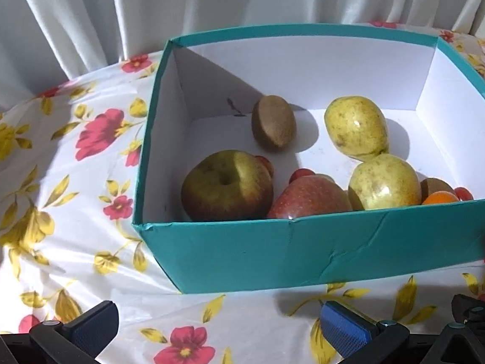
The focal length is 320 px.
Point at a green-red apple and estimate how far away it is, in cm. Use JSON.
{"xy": [227, 191], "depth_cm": 21.7}
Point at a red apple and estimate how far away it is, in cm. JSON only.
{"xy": [308, 202], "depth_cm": 19.3}
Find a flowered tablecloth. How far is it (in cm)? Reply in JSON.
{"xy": [49, 185], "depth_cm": 33.0}
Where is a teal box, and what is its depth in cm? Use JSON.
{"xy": [302, 257], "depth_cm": 17.9}
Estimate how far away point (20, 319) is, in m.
0.249
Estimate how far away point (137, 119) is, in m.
0.362
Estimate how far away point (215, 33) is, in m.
0.251
